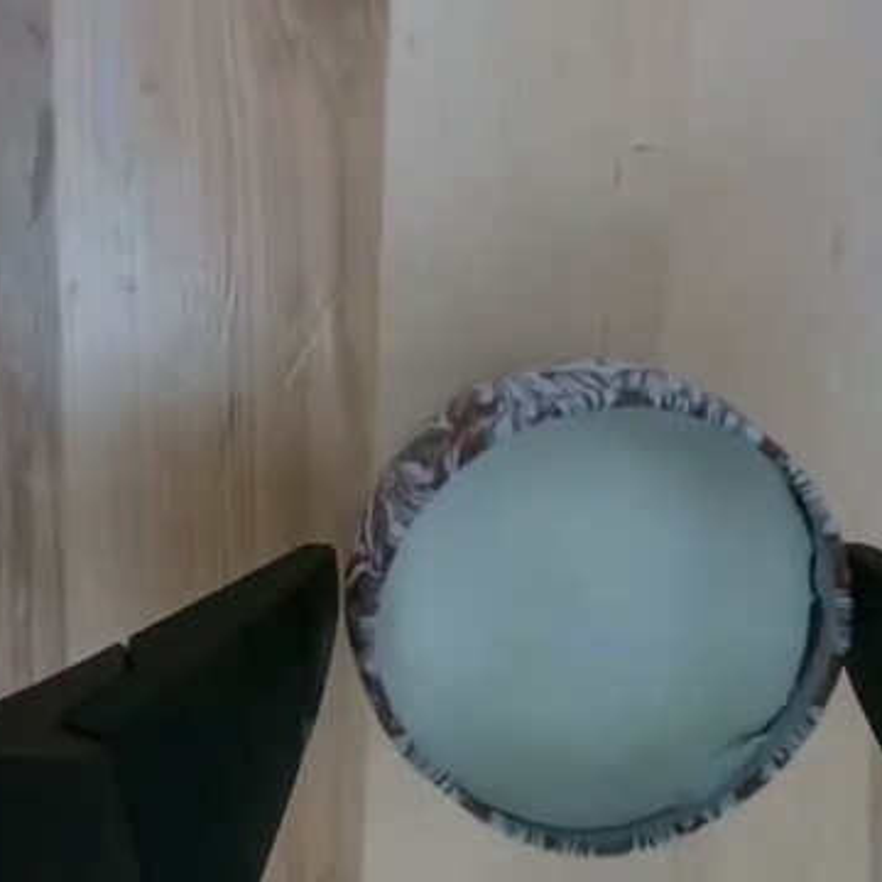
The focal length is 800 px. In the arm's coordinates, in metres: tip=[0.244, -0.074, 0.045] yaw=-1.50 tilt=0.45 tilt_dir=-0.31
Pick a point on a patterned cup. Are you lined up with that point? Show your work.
Patterned cup: pixel (677, 694)
Where the gripper would land: (590, 586)
Gap right in the picture ≈ 0.007 m
Gap up in the picture ≈ -0.012 m
Picture right, in the arm's axes = (cos(yaw), sin(yaw)) = (cos(-1.50), sin(-1.50)) = (0.071, -0.997)
Picture up, in the arm's axes = (-sin(yaw), cos(yaw)) = (0.997, 0.071)
Move = gap right × picture right + gap up × picture up = 0.007 × (0.071, -0.997) + (-0.012) × (0.997, 0.071) = (-0.011, -0.008) m
New position = tip + move = (0.244, -0.074) + (-0.011, -0.008) = (0.233, -0.082) m
Distance to move = √((-0.011)² + (-0.008)²) = 0.014 m
Lined up (within 0.02 m)? 0.014 < 0.02, so yes
